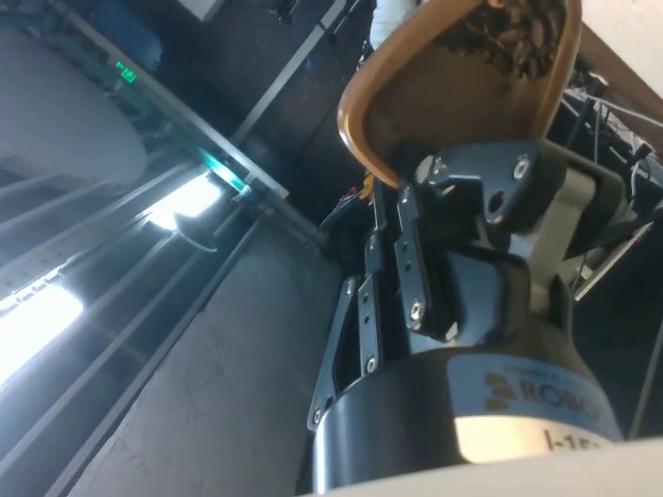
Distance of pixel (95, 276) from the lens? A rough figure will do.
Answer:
297 cm
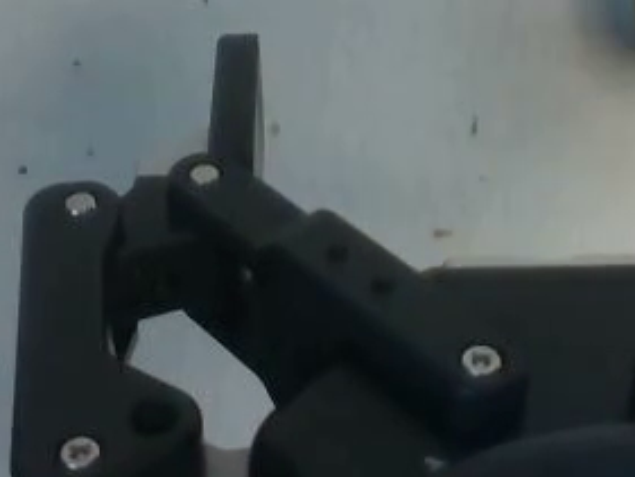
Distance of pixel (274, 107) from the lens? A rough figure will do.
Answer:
34 cm
